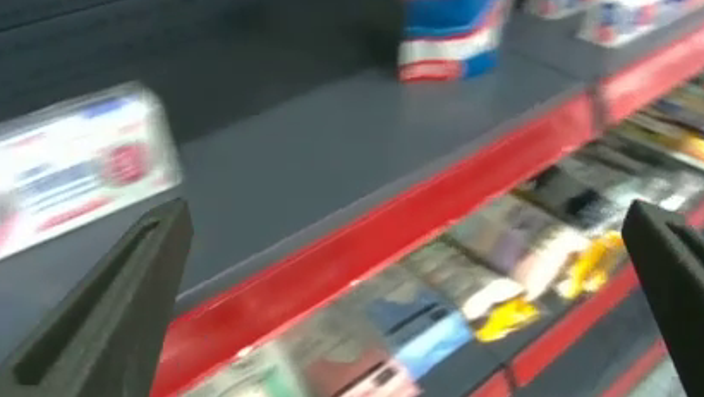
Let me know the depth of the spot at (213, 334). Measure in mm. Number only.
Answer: 309
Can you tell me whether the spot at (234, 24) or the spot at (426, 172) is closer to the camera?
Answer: spot at (426, 172)
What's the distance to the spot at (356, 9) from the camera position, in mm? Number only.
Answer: 623
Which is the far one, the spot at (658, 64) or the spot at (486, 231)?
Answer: spot at (486, 231)
